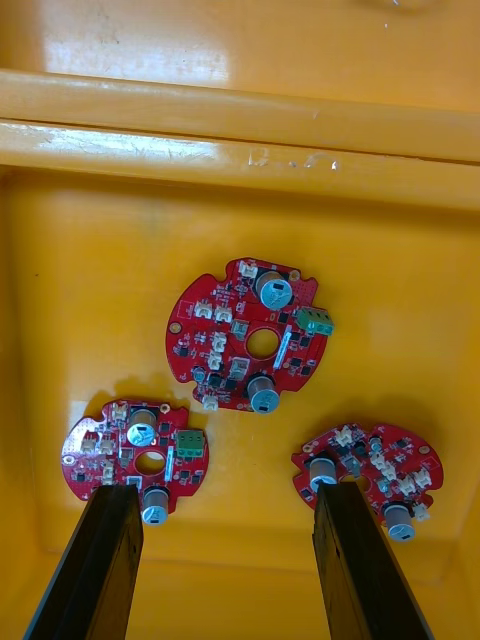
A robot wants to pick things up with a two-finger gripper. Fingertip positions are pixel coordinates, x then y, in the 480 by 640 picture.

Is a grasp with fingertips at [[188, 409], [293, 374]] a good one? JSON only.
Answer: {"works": true}

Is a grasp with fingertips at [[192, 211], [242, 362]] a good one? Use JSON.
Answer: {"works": false, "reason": "finger_hits_object"}

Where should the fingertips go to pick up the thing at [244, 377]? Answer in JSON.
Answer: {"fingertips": [[147, 322], [295, 258]]}

